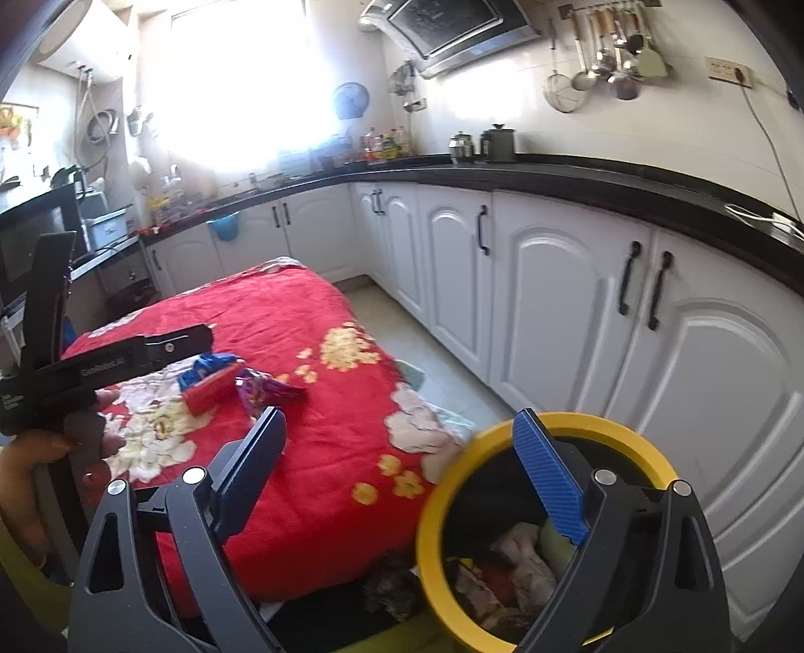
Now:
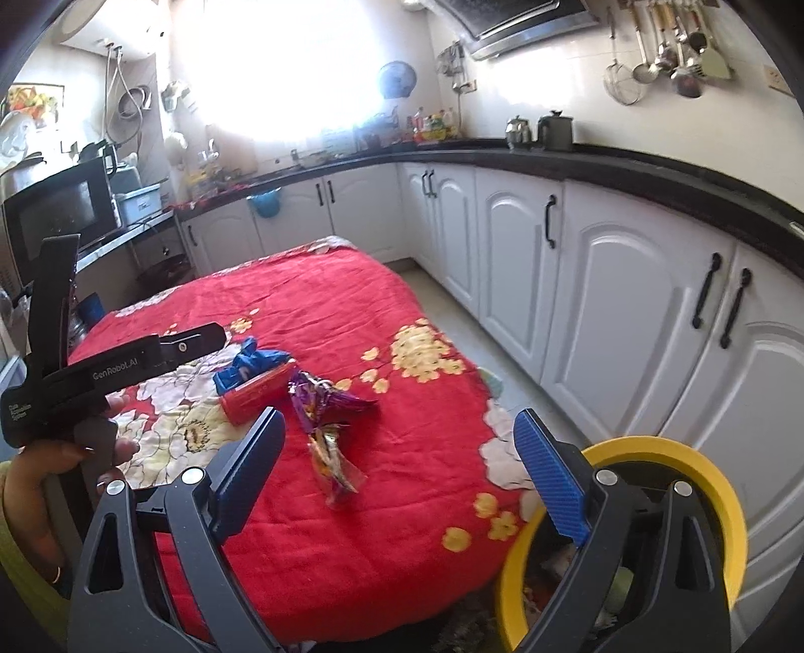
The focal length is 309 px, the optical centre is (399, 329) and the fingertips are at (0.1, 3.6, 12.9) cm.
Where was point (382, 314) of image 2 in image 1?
[317, 321]
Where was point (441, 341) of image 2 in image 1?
[363, 338]
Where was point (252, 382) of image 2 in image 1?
[208, 379]
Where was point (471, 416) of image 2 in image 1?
[380, 395]
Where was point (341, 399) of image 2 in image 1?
[276, 386]
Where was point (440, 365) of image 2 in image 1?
[358, 357]
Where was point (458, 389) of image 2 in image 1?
[371, 375]
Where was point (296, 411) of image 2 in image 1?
[242, 399]
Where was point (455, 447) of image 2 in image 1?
[365, 420]
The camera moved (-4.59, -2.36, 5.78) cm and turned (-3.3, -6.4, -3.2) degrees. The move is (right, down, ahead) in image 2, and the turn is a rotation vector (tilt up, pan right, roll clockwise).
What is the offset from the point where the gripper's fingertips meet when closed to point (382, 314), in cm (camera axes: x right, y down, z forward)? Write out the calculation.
In image 1: (317, 321)
Lens distortion: too large to triangulate
Estimated depth ≈ 37.4 cm
Right of the camera = (x − centre x) × depth / focal length = (382 − 399) × 37.4 / 309 = -2.1 cm
Down from the camera = (y − centre y) × depth / focal length = (314 − 329) × 37.4 / 309 = -1.8 cm
From the fingertips = (right, down, depth) − fingertips = (-2.1, -1.8, 37.4) − (0.1, 3.6, 12.9) = (-2.2, -5.4, 24.5) cm
Between the fingers? no
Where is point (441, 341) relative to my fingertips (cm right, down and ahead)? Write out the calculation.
In image 1: (363, 338)
Lens distortion: small
Without the rotation = (363, 338) rotated by (3.3, 6.4, 3.2) degrees = (398, 319)
Parallax in x = 398 − 441 = -43 px
Pixels from centre = 398 − 399 = -1 px
Depth = (focal length × move right − pixels from centre × move ahead) / parallax = (309 × (-4.59) − (-1) × 5.78) / (-43) = (-1418.31 − (-5.78)) / (-43) = -1412.53 / (-43) = 32.8 cm
Right of the camera = (x − centre x) × depth / focal length = (441 − 399) × 32.8 / 309 = 4.5 cm
Down from the camera = (y − centre y) × depth / focal length = (341 − 329) × 32.8 / 309 = 1.3 cm
From the fingertips = (right, down, depth) − fingertips = (4.5, 1.3, 32.8) − (0.1, 3.6, 12.9) = (4.4, -2.3, 19.9) cm
Between the fingers? no
